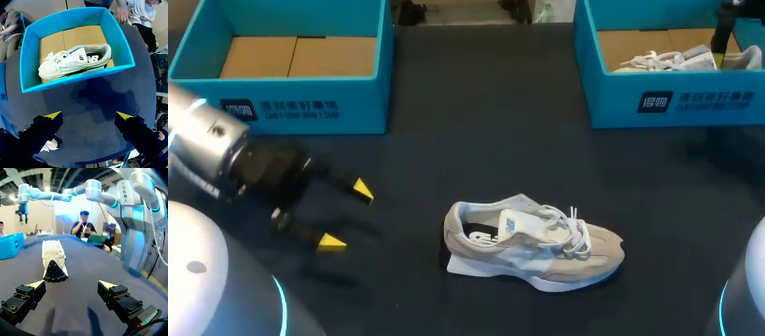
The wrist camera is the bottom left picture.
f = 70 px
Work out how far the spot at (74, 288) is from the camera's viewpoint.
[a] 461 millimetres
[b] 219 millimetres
[b]

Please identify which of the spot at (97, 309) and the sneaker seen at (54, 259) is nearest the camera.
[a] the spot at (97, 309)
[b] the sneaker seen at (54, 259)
[a]

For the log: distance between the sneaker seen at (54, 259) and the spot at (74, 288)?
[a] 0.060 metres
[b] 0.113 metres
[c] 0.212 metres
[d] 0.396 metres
[b]

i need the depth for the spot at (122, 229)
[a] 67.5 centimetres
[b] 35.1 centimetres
[a]

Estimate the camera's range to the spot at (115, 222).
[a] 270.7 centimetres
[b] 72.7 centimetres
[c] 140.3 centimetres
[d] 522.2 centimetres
[a]

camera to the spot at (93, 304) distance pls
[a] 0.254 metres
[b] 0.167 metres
[b]

